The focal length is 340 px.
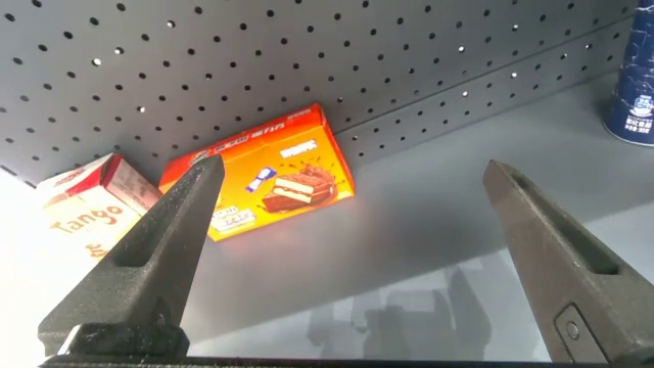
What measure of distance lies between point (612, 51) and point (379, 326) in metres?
0.36

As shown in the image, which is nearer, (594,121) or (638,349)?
(638,349)

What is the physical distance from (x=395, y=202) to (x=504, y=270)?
11.8cm

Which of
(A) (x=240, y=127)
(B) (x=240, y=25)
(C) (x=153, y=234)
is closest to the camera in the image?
(C) (x=153, y=234)

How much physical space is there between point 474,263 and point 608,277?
223 mm

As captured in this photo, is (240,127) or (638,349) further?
(240,127)

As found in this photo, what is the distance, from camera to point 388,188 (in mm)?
365

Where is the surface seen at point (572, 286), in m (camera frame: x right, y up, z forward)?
(0.053, -0.020, 0.073)

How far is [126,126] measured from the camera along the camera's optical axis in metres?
0.32

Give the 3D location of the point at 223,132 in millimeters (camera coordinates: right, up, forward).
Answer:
(-104, 60, 343)

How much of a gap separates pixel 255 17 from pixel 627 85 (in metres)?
0.30

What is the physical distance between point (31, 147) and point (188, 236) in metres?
0.34

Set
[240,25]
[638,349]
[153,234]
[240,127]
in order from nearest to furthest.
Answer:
[638,349] → [153,234] → [240,25] → [240,127]

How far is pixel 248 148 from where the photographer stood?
31.9 centimetres

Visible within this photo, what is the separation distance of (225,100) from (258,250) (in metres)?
0.16

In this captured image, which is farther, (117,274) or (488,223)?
(488,223)

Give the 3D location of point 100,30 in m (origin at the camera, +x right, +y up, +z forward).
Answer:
(-0.176, 0.126, 0.262)

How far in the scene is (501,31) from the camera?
309 mm

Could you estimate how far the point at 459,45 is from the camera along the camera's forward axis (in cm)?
31.4

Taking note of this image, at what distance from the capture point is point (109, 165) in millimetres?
323

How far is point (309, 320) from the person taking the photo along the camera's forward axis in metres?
0.30

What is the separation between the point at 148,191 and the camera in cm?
35.6

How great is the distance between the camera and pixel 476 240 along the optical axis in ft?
0.96
